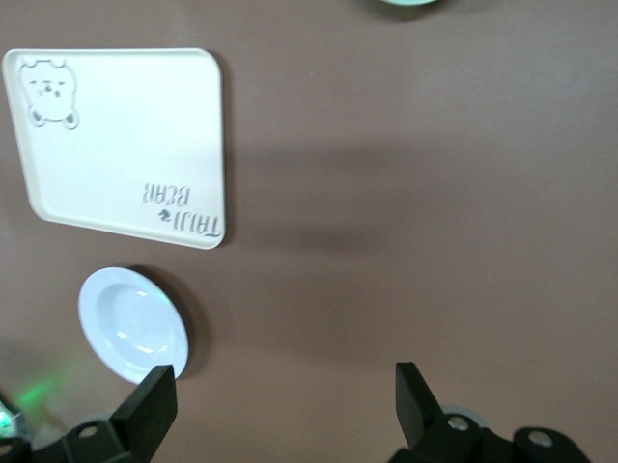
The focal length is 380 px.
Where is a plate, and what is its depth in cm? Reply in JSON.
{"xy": [119, 127], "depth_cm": 53.9}
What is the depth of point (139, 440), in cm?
11.7
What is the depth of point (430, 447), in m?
0.09
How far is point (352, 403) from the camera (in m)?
0.55
